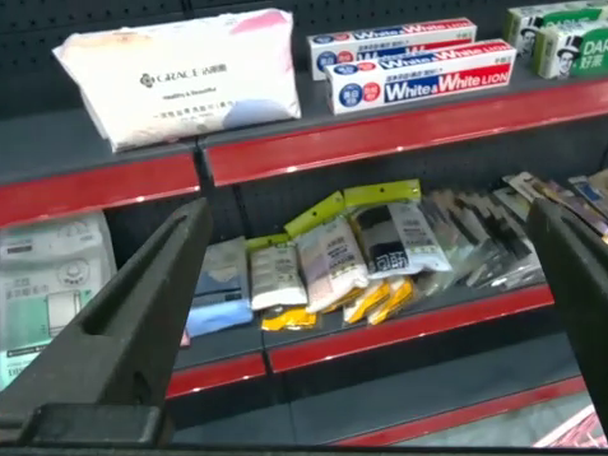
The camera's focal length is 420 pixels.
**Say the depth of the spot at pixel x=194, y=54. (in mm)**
About 401 millimetres from the camera.

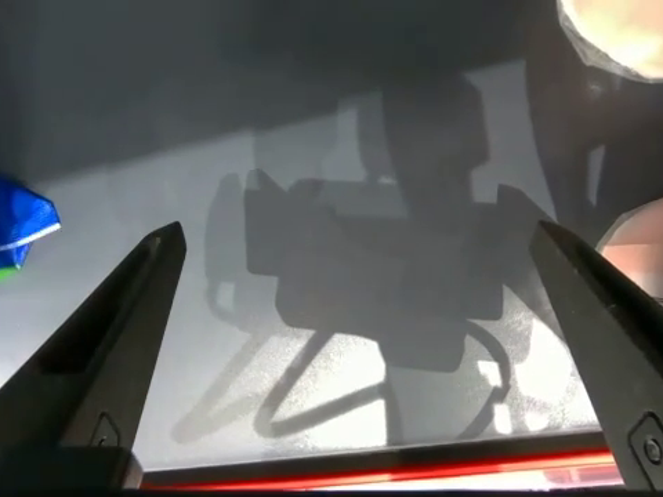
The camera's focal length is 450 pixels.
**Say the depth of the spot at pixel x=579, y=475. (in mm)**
About 155 millimetres from the camera.

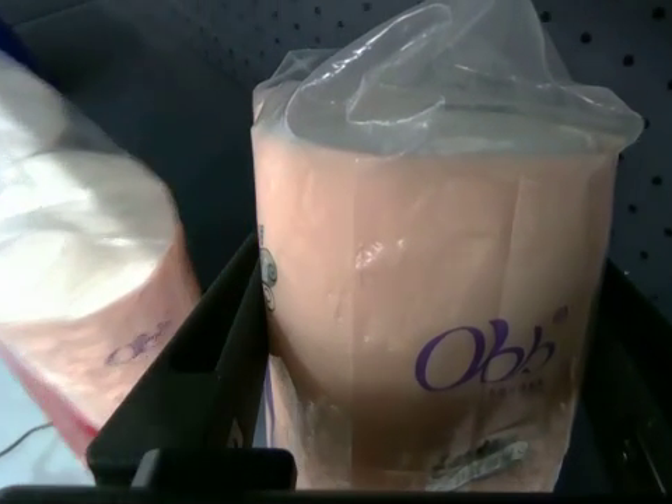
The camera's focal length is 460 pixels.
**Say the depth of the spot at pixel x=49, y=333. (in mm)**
About 164 millimetres from the camera.

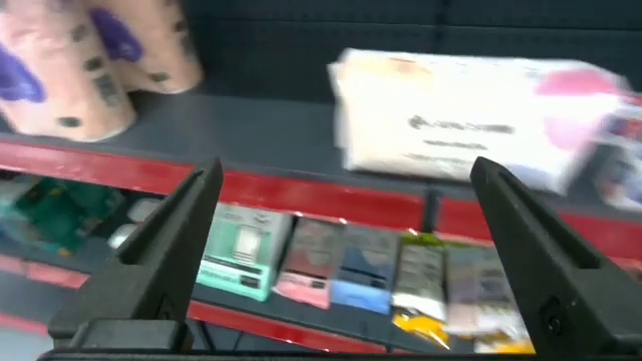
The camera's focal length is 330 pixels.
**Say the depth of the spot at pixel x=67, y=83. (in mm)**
About 362 millimetres from the camera.

